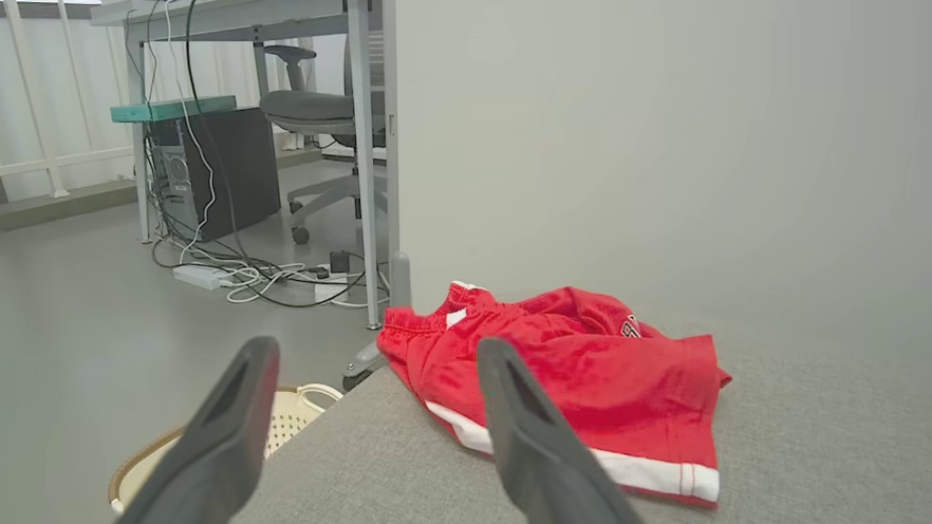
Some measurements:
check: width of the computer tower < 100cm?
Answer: yes
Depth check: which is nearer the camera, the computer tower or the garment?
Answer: the garment
